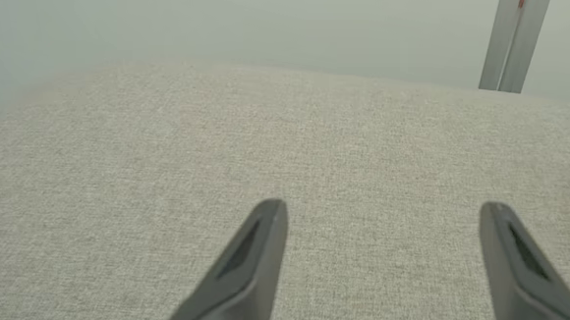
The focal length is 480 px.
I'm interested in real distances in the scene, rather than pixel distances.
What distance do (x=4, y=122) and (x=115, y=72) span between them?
0.371ft

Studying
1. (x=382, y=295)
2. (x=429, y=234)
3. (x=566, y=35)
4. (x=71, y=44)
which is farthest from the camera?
(x=71, y=44)

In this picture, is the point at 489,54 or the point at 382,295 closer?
the point at 382,295

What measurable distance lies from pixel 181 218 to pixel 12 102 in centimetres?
25.8

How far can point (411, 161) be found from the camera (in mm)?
333

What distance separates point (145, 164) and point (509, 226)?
0.919 ft

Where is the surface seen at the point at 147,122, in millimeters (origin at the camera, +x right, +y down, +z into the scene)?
(-101, -28, 388)

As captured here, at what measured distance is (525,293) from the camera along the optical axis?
72mm

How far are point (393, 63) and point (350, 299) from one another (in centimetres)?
62.1

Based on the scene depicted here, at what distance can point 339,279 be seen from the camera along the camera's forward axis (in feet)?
0.796

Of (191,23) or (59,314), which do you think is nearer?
(59,314)

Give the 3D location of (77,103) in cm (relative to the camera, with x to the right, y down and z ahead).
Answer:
(-16.8, -4.6, 42.9)

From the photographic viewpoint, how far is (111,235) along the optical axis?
0.907 ft

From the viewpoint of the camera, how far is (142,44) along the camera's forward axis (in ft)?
2.799

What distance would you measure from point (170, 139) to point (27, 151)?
0.095 meters

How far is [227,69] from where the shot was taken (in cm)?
49.8

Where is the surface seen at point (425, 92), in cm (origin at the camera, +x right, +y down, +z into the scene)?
(13.7, -6.7, 45.9)

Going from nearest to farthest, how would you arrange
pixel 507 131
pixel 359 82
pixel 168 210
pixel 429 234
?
pixel 429 234 → pixel 168 210 → pixel 507 131 → pixel 359 82

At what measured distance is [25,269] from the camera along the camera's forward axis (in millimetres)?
259

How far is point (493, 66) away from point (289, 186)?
0.593 metres

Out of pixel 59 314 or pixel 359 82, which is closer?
pixel 59 314

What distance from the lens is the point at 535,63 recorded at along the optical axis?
74.5 centimetres

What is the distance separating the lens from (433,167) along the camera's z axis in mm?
326
